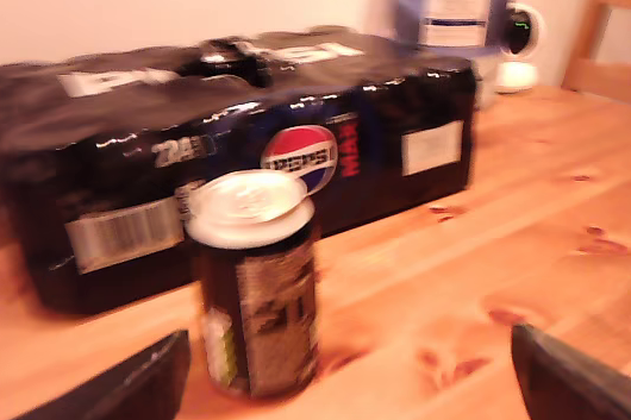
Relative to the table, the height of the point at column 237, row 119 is 11.3 centimeters.
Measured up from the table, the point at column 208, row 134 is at 10.8 centimeters.
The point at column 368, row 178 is 4.4 centimeters above the table.
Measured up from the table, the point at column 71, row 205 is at 8.3 centimeters.
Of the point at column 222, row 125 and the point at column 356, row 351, the point at column 222, row 125 is higher.
